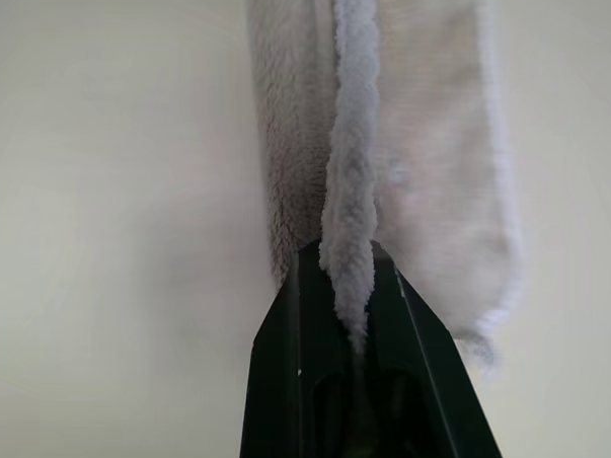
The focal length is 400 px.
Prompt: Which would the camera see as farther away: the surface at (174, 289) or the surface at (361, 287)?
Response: The surface at (174, 289)

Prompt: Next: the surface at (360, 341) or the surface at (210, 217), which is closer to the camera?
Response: The surface at (360, 341)

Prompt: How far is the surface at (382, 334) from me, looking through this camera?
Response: 6.1 cm

